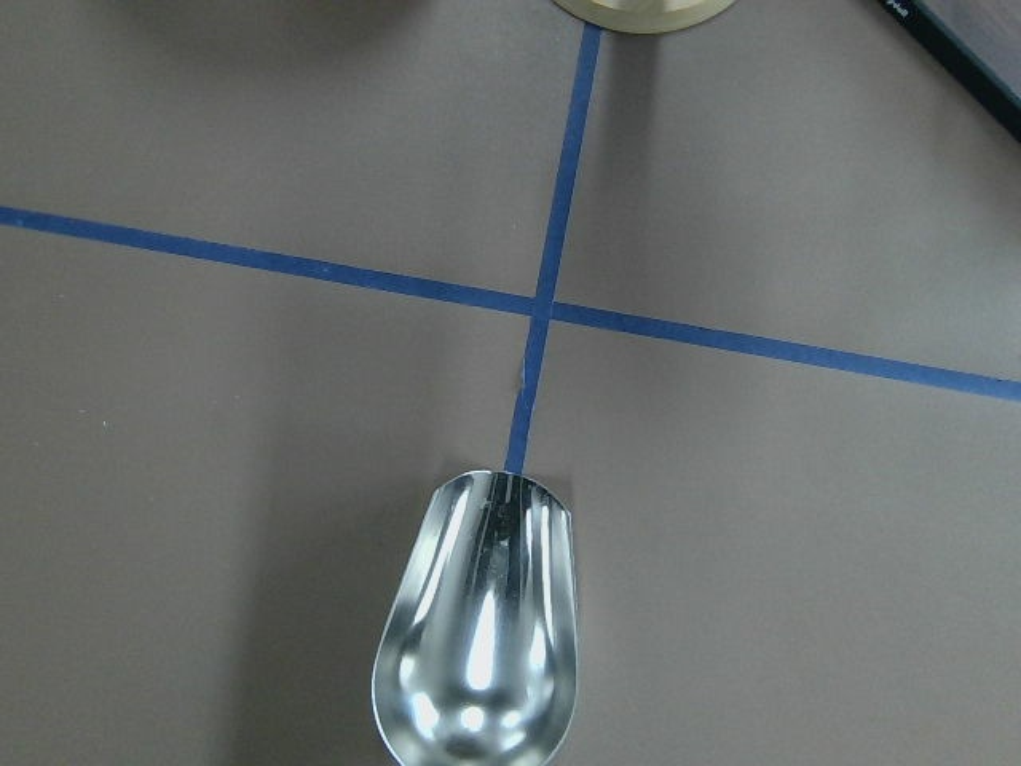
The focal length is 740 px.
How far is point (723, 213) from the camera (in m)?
0.398
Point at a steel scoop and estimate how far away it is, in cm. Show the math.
Pixel: (476, 661)
Edge pixels: (390, 618), (575, 618)
Size in pixels = 575 − 390 = 185 px
Real size ≈ 9.2 cm
Depth = focal length × real size / size in pixels = 740 × 9.2 / 185 = 36.8 cm
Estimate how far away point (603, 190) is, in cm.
39.9
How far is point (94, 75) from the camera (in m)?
0.403
